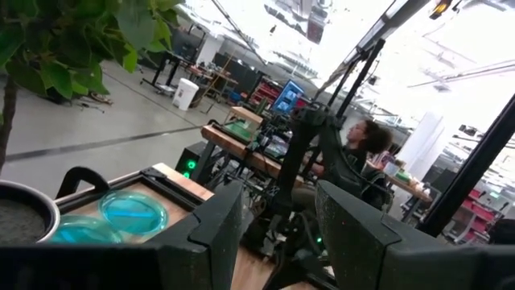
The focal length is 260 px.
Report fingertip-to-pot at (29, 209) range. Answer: 38.6 centimeters
